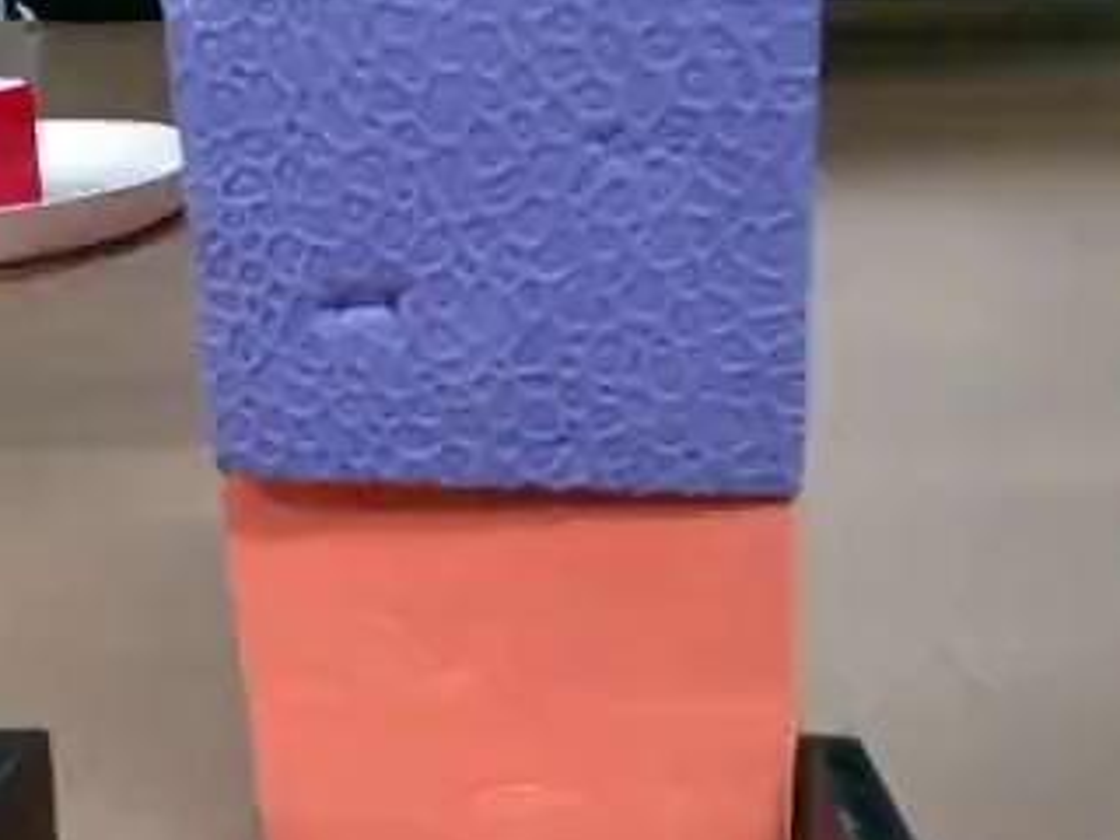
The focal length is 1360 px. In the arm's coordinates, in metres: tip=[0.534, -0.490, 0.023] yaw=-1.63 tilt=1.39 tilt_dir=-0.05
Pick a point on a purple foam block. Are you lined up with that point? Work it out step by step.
Purple foam block: pixel (488, 162)
Going straight down, the gripper lands at: (431, 760)
Gap right in the image ≈ 0.012 m
Gap up in the image ≈ -0.009 m, ignoring height (the point only appears above the landing spot because of the viewpoint)
Image right, in the arm's axes = (cos(yaw), sin(yaw)) = (cos(-1.63), sin(-1.63)) = (-0.059, -0.998)
Image up, in the arm's axes = (-sin(yaw), cos(yaw)) = (0.998, -0.059)
Move = gap right × image right + gap up × image up = 0.012 × (-0.059, -0.998) + (-0.009) × (0.998, -0.059) = (-0.010, -0.011) m
Goal = tip + move = (0.534, -0.490) + (-0.010, -0.011) = (0.524, -0.501) m
Distance to move = √((-0.010)² + (-0.011)²) = 0.015 m
Lined up (within 0.02 m)? 0.015 < 0.02, so yes
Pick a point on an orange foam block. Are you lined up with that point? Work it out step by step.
Orange foam block: pixel (519, 743)
Going straight down, the gripper lands at: (431, 760)
Gap right in the image ≈ 0.010 m
Gap up in the image ≈ -0.005 m
Image right, in the arm's axes = (cos(yaw), sin(yaw)) = (cos(-1.63), sin(-1.63)) = (-0.059, -0.998)
Image up, in the arm's axes = (-sin(yaw), cos(yaw)) = (0.998, -0.059)
Move = gap right × image right + gap up × image up = 0.010 × (-0.059, -0.998) + (-0.005) × (0.998, -0.059) = (-0.006, -0.010) m
Goal = tip + move = (0.534, -0.490) + (-0.006, -0.010) = (0.528, -0.500) m
Distance to move = √((-0.006)² + (-0.010)²) = 0.012 m
Lined up (within 0.02 m)? 0.012 < 0.02, so yes
